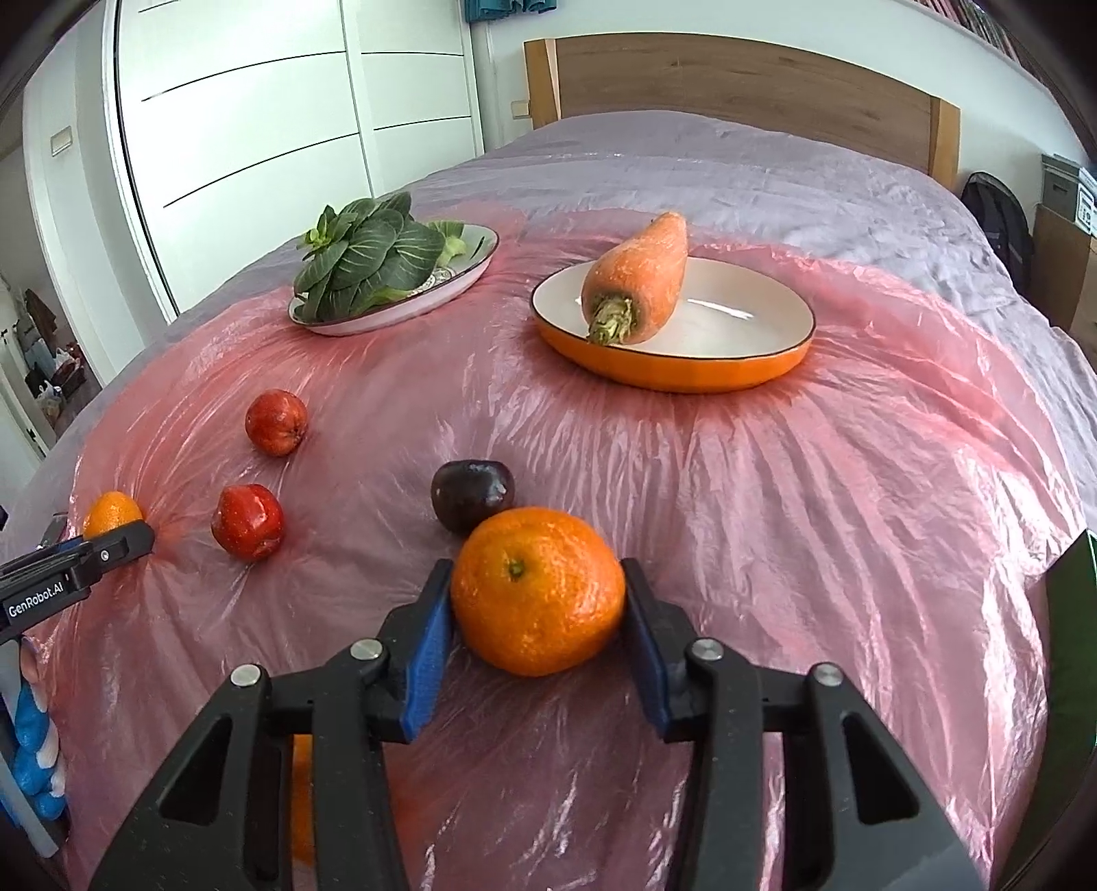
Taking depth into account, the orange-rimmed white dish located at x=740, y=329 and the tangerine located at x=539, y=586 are 0.195 metres apart.
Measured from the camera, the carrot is 0.187 metres away.
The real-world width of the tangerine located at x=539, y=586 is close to 0.042 metres.
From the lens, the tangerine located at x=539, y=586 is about 0.093 metres away.
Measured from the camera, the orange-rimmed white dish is 0.212 metres away.
